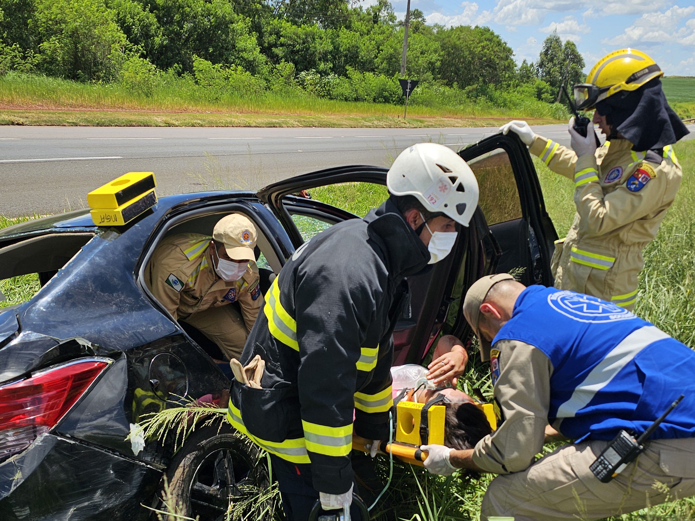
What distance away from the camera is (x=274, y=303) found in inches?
80.4

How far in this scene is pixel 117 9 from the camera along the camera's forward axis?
27.6 meters

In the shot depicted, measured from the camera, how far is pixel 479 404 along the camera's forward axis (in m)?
2.68

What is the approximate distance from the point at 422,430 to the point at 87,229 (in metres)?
1.81

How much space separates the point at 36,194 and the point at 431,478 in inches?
280

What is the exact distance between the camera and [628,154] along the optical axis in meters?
3.61

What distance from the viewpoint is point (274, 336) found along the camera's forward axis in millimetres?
1999

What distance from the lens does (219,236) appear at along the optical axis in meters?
3.21

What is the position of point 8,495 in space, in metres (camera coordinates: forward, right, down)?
(1.71, -1.00, 0.70)

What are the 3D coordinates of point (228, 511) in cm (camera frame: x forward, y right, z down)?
(228, -46, 97)

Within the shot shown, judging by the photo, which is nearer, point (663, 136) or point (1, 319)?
point (1, 319)

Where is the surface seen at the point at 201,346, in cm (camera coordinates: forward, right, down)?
(326, -79, 47)

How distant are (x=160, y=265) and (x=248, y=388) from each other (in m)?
1.29

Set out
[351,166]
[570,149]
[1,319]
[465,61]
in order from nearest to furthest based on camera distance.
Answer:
[1,319] < [351,166] < [570,149] < [465,61]

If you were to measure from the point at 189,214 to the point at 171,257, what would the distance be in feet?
1.18

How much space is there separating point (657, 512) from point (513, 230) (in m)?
1.89

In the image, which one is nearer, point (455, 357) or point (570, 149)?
point (455, 357)

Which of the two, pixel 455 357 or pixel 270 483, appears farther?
pixel 455 357

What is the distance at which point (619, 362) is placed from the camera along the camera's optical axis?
6.80 feet

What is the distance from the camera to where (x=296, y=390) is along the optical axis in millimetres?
2002

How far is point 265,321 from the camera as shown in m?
2.11

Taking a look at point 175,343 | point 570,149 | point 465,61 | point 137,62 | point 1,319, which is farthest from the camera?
point 465,61

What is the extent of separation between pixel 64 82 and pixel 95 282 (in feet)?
72.4
